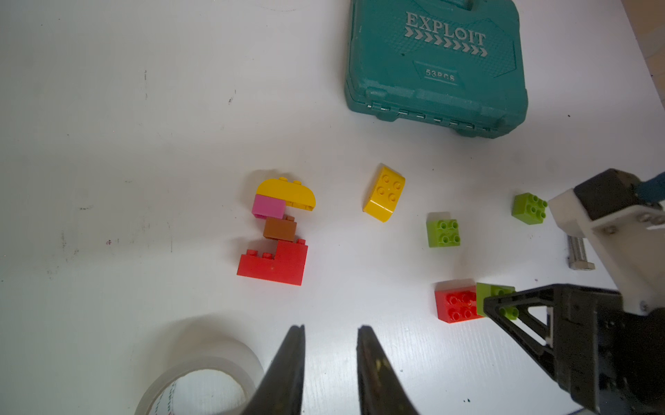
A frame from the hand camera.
Would the green brick at column 530, row 206 survive a crop that discards the left half of the image?
A: yes
B: no
Answer: A
Reading this image like a line of English text, which would you reach first, the yellow curved brick at column 280, row 189 or the green brick at column 530, row 206?
A: the green brick
B: the yellow curved brick
Answer: B
If the yellow curved brick at column 280, row 189 were moved to the opposite side of the gripper, would it then be to the right of the gripper from the camera's view?
A: no
B: yes
Answer: B
